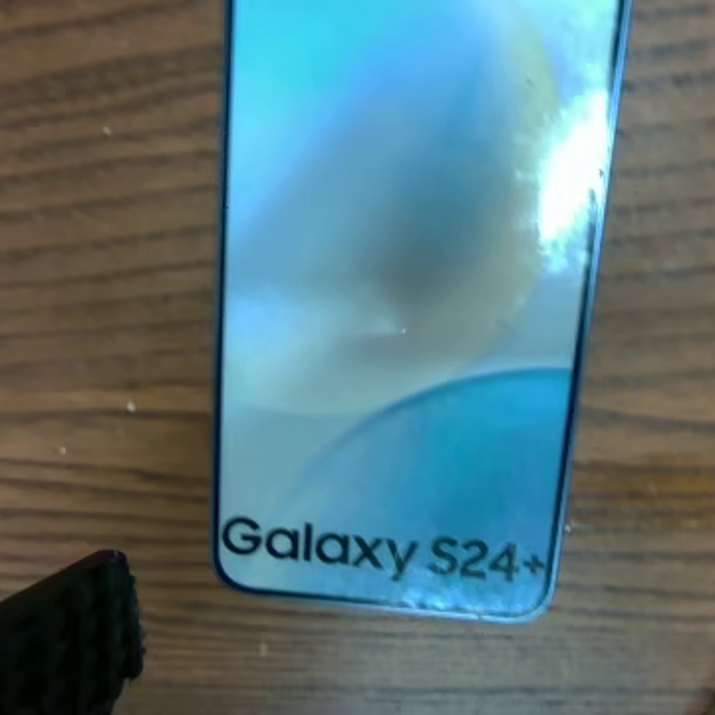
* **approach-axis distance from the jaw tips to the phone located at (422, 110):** 0.057 meters
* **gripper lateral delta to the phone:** 0.004 meters to the left
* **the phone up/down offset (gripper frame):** 0.061 meters up
